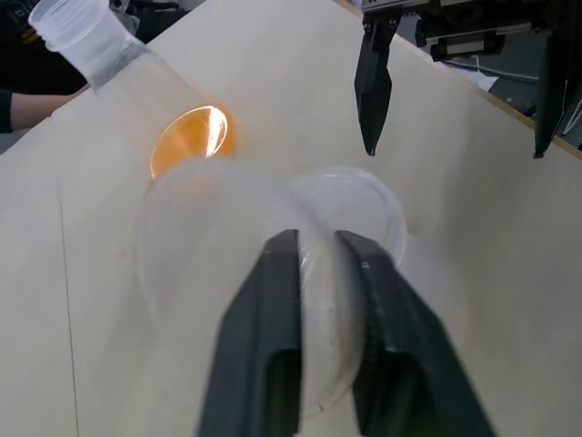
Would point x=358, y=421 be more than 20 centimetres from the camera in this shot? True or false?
False.
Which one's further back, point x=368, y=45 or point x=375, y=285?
Point x=368, y=45, I'd say.
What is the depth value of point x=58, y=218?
I'd say 46.8 centimetres.
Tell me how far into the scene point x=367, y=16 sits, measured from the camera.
About 20.0 centimetres.
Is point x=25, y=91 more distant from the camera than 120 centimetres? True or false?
False.
